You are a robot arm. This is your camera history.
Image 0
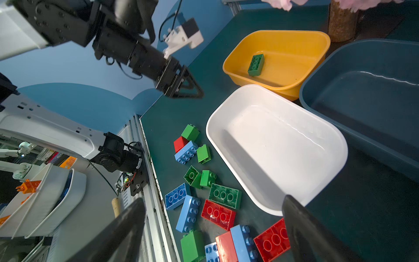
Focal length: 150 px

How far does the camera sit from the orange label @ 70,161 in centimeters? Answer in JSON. {"value_cm": 71.2}
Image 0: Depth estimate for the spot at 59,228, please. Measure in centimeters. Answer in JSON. {"value_cm": 59.8}
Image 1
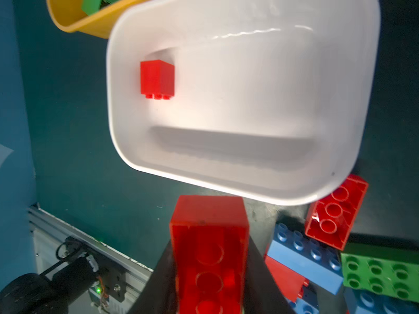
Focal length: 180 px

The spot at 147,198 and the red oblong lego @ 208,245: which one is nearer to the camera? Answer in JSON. {"value": "red oblong lego @ 208,245"}
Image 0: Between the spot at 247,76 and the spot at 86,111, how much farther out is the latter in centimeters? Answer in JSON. {"value_cm": 20.0}
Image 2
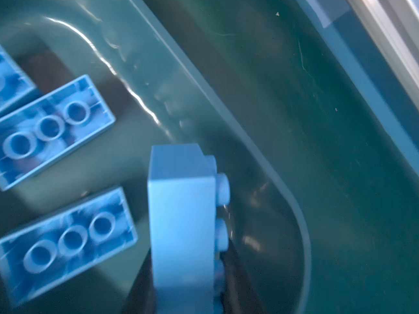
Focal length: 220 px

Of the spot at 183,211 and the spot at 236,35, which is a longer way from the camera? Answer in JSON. {"value": "spot at 236,35"}
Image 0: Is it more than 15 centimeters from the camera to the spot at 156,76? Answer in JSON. {"value": true}
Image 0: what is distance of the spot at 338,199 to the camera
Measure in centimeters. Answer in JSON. {"value_cm": 22.4}
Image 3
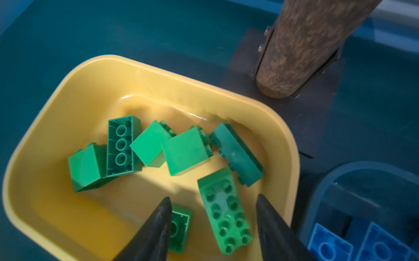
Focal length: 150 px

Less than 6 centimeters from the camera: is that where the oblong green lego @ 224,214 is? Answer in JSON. {"value": false}
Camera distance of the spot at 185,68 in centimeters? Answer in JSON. {"value_cm": 22.5}
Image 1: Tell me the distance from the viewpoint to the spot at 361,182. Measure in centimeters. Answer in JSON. {"value_cm": 15.4}
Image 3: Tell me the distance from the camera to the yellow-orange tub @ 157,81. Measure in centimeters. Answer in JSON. {"value_cm": 16.5}
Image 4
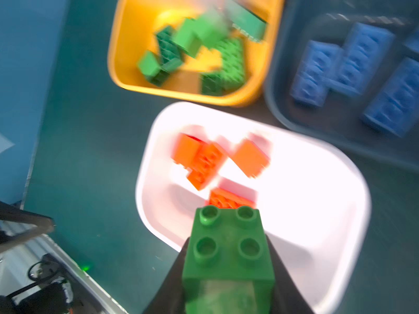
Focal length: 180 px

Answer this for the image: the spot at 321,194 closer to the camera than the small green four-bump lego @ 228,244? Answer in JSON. {"value": false}
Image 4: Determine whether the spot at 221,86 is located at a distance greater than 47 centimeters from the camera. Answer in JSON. {"value": false}
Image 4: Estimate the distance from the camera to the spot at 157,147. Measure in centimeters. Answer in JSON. {"value_cm": 24.4}
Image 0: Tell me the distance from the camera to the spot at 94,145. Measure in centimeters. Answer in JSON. {"value_cm": 38.9}
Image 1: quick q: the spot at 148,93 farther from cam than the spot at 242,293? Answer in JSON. {"value": true}
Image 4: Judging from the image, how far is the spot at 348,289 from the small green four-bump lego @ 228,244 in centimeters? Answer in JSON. {"value_cm": 22.7}
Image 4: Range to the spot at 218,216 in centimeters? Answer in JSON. {"value_cm": 8.3}
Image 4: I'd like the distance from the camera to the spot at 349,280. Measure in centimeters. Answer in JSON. {"value_cm": 20.1}
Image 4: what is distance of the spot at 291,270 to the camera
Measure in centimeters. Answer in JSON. {"value_cm": 20.9}
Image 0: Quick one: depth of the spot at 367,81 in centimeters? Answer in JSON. {"value_cm": 27.8}
